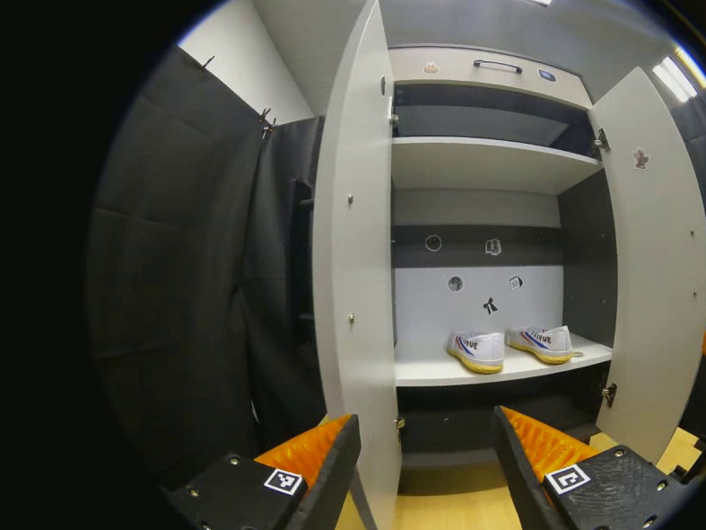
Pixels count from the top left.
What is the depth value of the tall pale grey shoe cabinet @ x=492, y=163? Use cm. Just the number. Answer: 54.3
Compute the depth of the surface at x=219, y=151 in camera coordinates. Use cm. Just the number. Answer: 125.4
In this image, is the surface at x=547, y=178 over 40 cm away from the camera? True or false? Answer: true
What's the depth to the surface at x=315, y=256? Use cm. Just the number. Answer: 20.1
